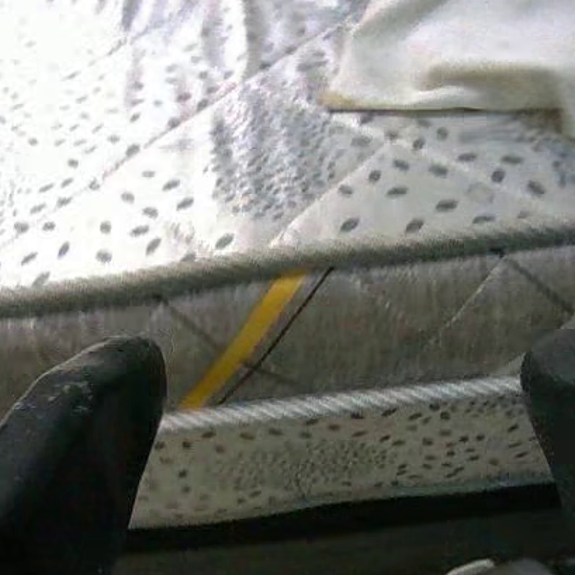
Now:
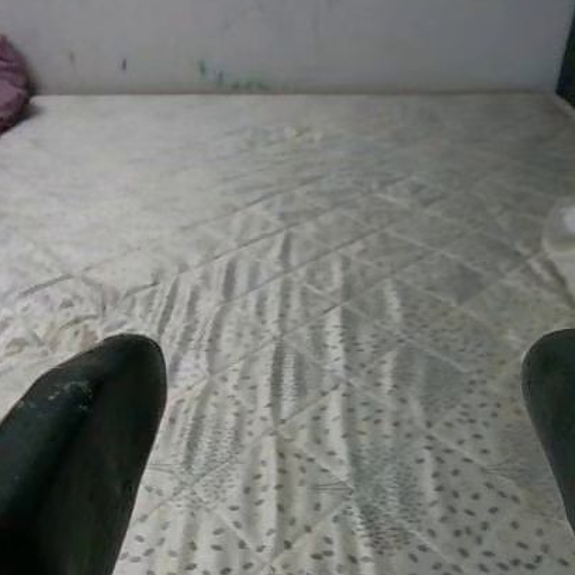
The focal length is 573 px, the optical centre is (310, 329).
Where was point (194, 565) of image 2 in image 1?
[142, 97]
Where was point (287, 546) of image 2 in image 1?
[264, 64]
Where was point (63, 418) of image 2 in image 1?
on the gripper
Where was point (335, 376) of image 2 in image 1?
out of view
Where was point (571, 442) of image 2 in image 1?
on the gripper
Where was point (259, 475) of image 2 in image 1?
[222, 17]
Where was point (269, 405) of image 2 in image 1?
out of view
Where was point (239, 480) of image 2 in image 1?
[196, 25]
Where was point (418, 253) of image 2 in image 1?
out of view
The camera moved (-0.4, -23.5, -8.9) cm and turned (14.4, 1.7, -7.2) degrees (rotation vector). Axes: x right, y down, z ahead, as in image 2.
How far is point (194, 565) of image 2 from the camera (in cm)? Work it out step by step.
Match in image 1: (142, 97)
Lens distortion: small
Without the rotation = (142, 97) rotated by (-14.4, -1.7, 7.2) degrees = (156, 232)
Parallax in y = 232 − 565 = -333 px
Pixels from centre = 232 − 329 = -97 px
Depth = (focal length × move down − pixels from centre × move ahead) ÷ parallax = (573 × (-23.5) − (-97) × (-8.9)) ÷ (-333) = (-13465.5 − 863.3) ÷ (-333) = -14328.8 ÷ (-333) = 43.0 cm
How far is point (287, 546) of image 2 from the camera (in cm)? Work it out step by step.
Match in image 1: (264, 64)
Lens distortion: small
Without the rotation = (264, 64) rotated by (-14.4, -1.7, 7.2) degrees = (274, 219)
Parallax in y = 219 − 546 = -327 px
Pixels from centre = 219 − 329 = -110 px
Depth = (focal length × move down − pixels from centre × move ahead) ÷ parallax = (573 × (-23.5) − (-110) × (-8.9)) ÷ (-327) = (-13465.5 − 979) ÷ (-327) = -14444.5 ÷ (-327) = 44.2 cm
